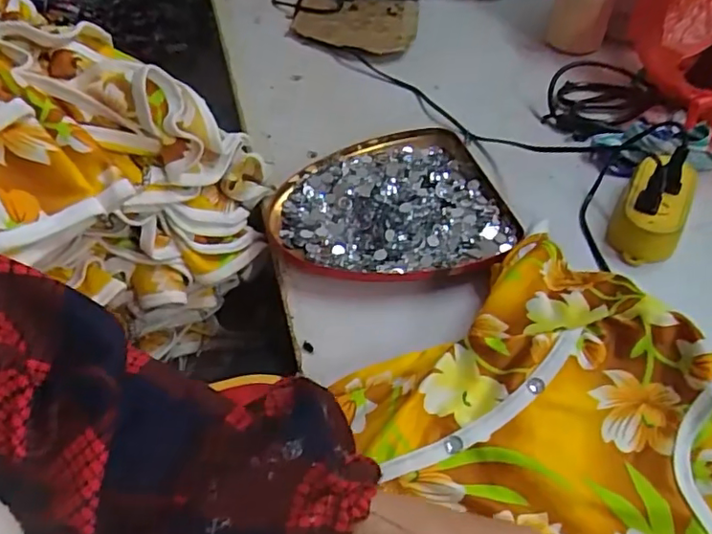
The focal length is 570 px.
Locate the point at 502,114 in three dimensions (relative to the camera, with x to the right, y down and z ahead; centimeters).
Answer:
(16.6, -17.3, 64.8)

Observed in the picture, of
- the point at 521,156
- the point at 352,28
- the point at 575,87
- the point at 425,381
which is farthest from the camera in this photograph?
the point at 352,28

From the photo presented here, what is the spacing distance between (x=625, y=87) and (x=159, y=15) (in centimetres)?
126.0

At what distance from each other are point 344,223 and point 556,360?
0.735ft

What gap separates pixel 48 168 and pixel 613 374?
0.401m

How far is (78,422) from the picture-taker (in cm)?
25.2

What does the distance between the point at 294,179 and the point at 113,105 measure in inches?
7.42

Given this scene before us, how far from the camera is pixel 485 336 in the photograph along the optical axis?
16.02 inches

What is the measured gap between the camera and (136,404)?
0.854 ft

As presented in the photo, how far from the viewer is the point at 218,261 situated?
503 mm

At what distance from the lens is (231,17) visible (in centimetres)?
78.6

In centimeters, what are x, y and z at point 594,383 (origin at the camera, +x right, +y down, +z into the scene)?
(16.4, 8.0, 39.2)

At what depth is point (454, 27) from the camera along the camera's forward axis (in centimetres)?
81.4

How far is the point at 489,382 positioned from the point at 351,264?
0.158m

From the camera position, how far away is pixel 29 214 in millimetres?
359

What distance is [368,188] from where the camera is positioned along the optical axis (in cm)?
55.3

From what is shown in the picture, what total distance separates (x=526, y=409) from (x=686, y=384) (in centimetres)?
10.8

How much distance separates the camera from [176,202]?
1.494ft

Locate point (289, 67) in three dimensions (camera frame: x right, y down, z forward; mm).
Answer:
(-84, -253, 726)

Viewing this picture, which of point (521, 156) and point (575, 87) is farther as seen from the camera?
point (575, 87)

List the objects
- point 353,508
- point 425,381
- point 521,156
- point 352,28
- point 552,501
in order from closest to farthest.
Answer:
1. point 353,508
2. point 552,501
3. point 425,381
4. point 521,156
5. point 352,28

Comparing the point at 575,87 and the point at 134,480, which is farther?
the point at 575,87

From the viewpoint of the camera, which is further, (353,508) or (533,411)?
(533,411)
